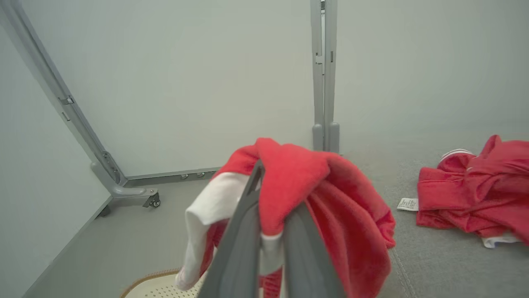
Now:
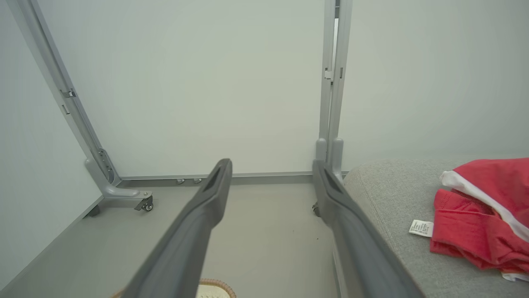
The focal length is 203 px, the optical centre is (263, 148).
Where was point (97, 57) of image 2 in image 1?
[89, 62]
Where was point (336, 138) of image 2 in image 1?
[332, 122]
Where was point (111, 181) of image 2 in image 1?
[118, 181]
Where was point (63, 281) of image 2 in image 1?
[83, 278]
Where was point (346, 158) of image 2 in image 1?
[343, 141]
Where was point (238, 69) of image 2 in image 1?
[228, 62]
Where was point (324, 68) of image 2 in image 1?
[314, 54]
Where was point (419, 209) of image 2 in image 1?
[406, 187]
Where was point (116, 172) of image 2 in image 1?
[122, 173]
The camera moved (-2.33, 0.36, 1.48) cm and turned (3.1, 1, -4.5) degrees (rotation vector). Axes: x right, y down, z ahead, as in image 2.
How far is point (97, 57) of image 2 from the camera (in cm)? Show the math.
Same point in image 1: (89, 62)
Lens distortion: too large to triangulate
Depth ≈ 71.1 cm
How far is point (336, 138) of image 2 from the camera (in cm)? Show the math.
Same point in image 1: (332, 122)
Lens distortion: small
With the camera's turn undone = (332, 122) rotated by (-3.1, -1, 4.5) degrees = (329, 138)
Parallax in x = 329 − 336 = -7 px, too small to triangulate
Depth ≈ 79.1 cm
